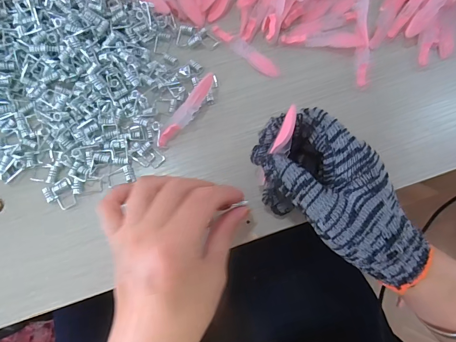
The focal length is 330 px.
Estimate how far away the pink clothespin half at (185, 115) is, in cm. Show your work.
Edges: (213, 76), (158, 146)
Actual span ≈ 7.9 cm
Span in pixels = √((213 − 158)² + (146 − 76)²) = 89 px
Distance from the camera = focal length × actual span ÷ span in pixels = 330 × 7.9 ÷ 89 = 29.3 cm
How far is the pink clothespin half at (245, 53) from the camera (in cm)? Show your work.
Edges: (212, 26), (278, 76)
Actual span ≈ 7.9 cm
Span in pixels = √((278 − 212)² + (76 − 26)²) = 83 px
Distance from the camera = focal length × actual span ÷ span in pixels = 330 × 7.9 ÷ 83 = 31.4 cm
